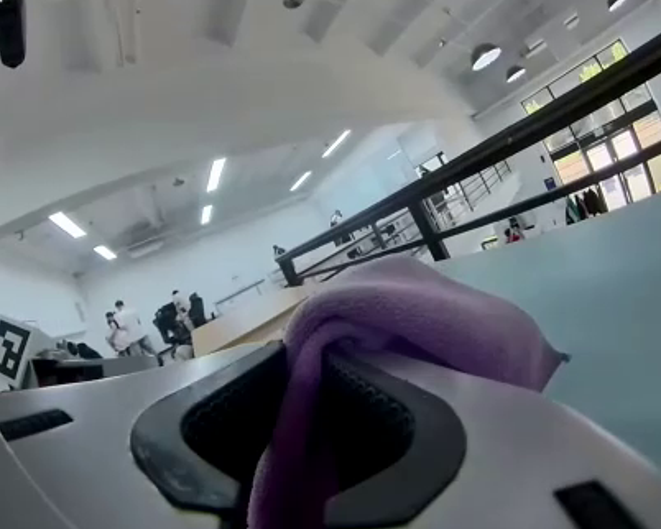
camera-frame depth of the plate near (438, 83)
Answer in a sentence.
I can't see the plate here.
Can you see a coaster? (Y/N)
N.
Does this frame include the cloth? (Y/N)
Y.
